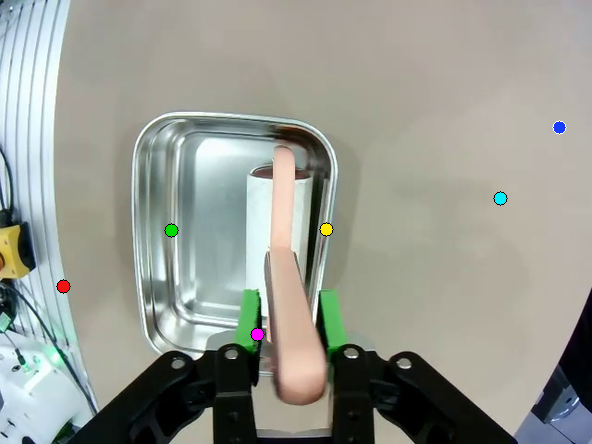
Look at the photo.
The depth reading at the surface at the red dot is 44.5 cm.
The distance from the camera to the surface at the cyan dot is 25.9 cm.
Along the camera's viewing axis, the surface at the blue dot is 23.8 cm out.
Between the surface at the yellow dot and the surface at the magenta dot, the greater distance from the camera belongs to the surface at the yellow dot.
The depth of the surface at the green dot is 25.8 cm.
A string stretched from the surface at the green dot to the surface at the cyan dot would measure 28.3 cm.
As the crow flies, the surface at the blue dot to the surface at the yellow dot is 25.1 cm.
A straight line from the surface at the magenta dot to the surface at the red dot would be 48.9 cm long.
